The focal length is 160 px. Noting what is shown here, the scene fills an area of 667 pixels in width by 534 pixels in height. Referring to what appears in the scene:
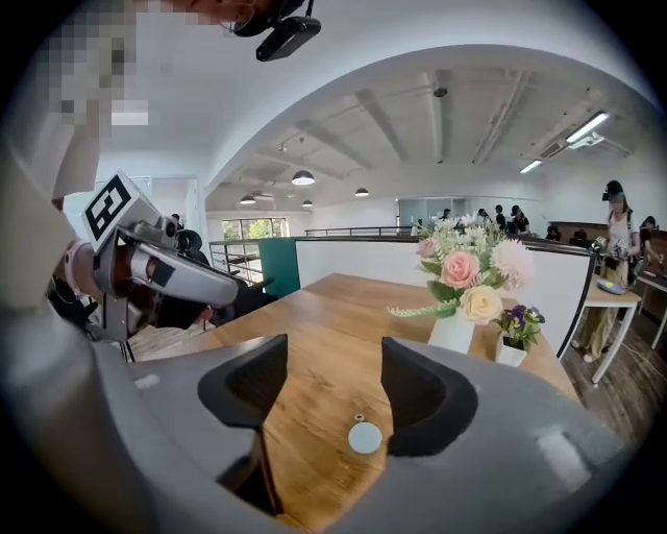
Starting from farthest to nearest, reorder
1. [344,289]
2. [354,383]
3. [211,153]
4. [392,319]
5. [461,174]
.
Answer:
[461,174] > [211,153] > [344,289] > [392,319] > [354,383]

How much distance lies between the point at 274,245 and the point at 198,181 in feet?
9.114

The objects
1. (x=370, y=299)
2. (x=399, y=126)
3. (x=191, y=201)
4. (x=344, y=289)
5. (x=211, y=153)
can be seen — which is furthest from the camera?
(x=399, y=126)

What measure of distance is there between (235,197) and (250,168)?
4.578 feet

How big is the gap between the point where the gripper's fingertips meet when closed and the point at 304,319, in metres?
0.446

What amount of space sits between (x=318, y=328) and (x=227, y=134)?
9.141 ft

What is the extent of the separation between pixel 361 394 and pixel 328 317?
11.57 inches

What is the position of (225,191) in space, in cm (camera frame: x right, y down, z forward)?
(-393.9, -257.5, 483.5)

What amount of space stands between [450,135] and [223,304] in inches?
207.08

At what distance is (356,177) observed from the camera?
5811 millimetres

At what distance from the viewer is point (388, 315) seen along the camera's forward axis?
0.513m

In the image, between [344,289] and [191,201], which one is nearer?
[344,289]

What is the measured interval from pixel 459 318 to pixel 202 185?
13.062 ft

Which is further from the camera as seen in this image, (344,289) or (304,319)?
(344,289)

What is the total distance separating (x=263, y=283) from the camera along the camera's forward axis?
1197 mm

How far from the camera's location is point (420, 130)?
3.020 metres

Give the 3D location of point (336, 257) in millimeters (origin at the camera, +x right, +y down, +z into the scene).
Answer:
(16, -30, 990)

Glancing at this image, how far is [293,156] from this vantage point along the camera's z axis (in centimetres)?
418.9

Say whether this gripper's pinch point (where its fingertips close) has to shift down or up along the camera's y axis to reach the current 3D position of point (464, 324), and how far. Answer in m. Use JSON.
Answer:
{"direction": "down", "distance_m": 0.036}

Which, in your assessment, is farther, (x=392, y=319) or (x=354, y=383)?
(x=392, y=319)

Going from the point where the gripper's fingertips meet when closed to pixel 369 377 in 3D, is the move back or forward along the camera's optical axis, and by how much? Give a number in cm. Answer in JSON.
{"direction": "forward", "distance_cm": 18.1}

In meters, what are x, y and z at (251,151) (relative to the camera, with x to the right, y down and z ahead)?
(-1.040, -1.401, 1.637)

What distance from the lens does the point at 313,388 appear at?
0.266 metres

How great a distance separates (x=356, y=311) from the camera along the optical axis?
1.815ft

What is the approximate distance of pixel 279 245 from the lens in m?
1.313

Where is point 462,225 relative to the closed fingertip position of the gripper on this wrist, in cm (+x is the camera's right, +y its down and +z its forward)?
(19.2, -10.5, 8.1)

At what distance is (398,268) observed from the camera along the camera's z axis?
0.773 meters
